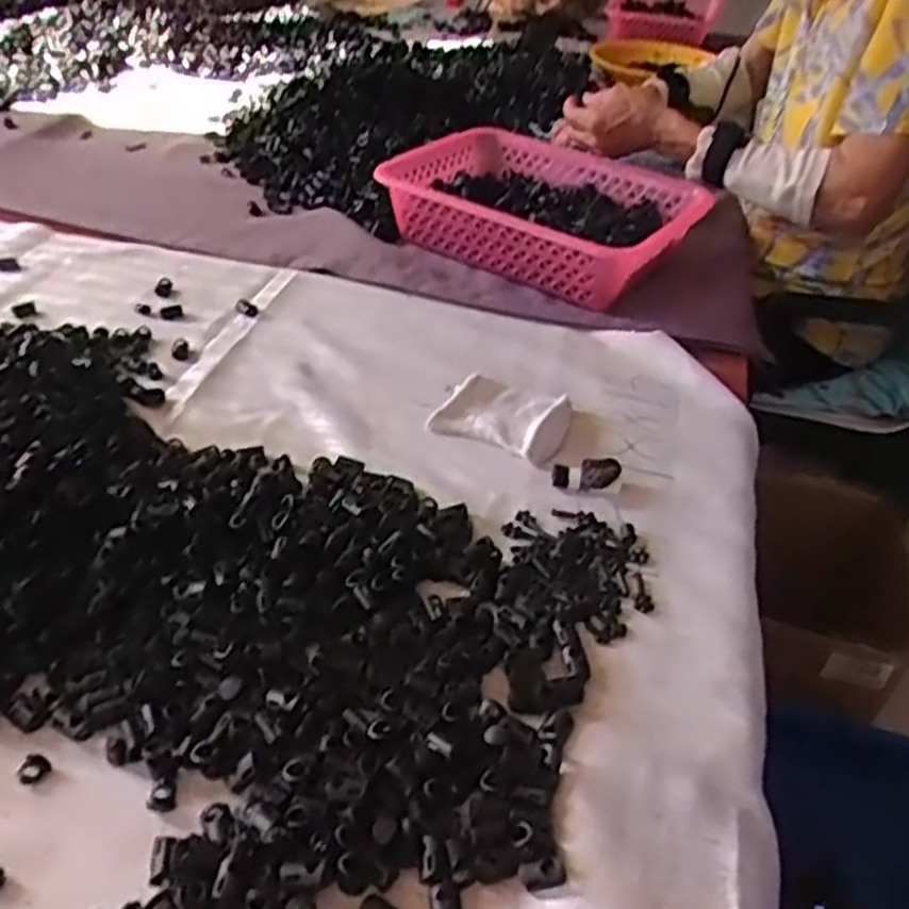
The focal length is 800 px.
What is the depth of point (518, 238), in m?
0.711
